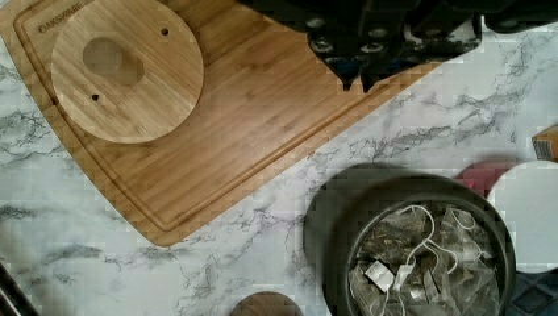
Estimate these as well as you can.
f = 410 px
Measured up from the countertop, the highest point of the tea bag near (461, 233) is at 14.8 centimetres.
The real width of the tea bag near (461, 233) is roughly 4.4 centimetres.
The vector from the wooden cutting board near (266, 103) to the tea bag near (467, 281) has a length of 24.6 centimetres.
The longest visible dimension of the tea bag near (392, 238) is 4.5 centimetres.
